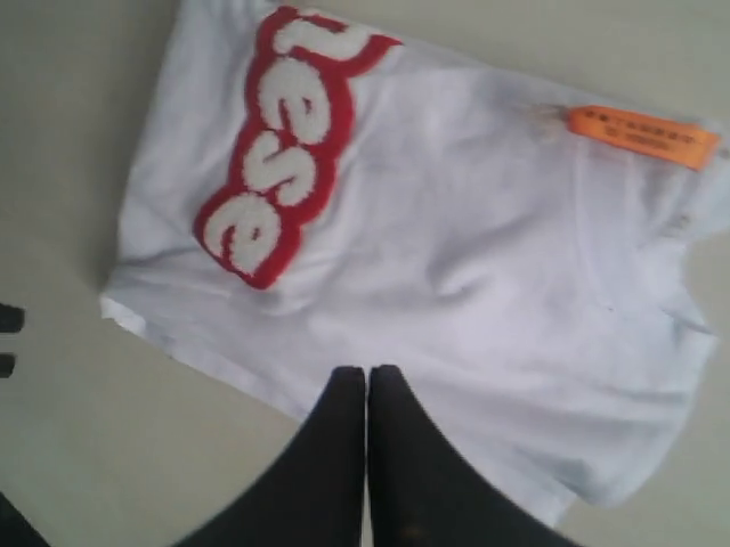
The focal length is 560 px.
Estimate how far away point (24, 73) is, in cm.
43.2
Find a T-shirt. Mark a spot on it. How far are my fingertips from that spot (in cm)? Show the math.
Where the fingertips would meet: pixel (370, 411), depth ≈ 12.0 cm
T-shirt: pixel (479, 296), depth ≈ 28.0 cm
Ahead = object depth − fingertip depth = 28.0 − 12.0 = 16.0 cm
Right of the fingertips ≈ 5.6 cm
Down from the fingertips ≈ -1.2 cm
Distance = √(ahead² + right² + down²) = √(16.0² + 5.6² + (-1.2)²) = 17.0 cm
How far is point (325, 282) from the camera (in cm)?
30.9
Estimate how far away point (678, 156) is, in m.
0.243
